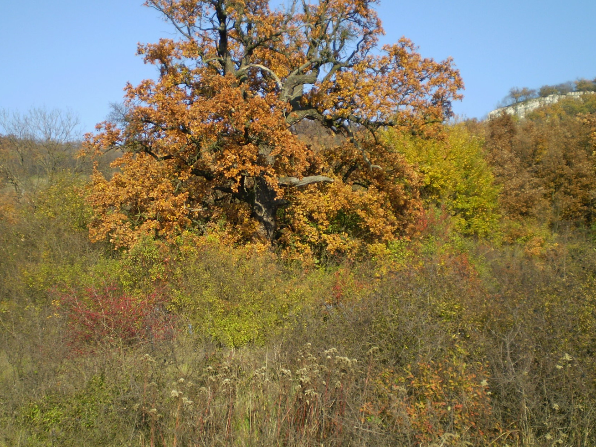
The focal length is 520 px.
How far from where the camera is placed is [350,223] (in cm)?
1939

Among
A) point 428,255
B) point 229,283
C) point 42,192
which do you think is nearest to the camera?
point 229,283

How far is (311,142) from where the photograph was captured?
24917 millimetres

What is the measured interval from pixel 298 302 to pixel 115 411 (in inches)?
218

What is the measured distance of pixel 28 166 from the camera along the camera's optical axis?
98.7 feet

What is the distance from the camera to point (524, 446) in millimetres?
5910

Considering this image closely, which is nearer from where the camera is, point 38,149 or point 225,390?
point 225,390

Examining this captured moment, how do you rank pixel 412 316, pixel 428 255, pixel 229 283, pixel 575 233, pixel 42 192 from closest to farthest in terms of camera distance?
pixel 412 316 → pixel 229 283 → pixel 428 255 → pixel 42 192 → pixel 575 233

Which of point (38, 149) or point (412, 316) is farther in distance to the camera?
point (38, 149)

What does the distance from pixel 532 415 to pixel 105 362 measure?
5119mm

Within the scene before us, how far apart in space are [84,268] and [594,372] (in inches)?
483

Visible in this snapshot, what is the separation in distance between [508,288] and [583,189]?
1168 inches

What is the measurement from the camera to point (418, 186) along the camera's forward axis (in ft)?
77.6

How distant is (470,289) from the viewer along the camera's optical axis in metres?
8.55

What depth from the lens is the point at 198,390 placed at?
6020 mm

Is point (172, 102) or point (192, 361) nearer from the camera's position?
point (192, 361)

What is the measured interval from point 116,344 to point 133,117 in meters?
9.69

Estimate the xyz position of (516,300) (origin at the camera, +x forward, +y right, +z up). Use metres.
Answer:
(8.00, 3.34, -1.18)

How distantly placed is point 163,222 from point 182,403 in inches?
407

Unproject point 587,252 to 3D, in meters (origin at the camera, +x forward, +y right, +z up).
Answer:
(11.94, 6.57, -0.65)

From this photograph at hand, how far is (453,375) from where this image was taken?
5.77 meters

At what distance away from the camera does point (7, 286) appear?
14.4 meters

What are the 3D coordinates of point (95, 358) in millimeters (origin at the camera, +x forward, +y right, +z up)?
(6670, -2653, -1766)
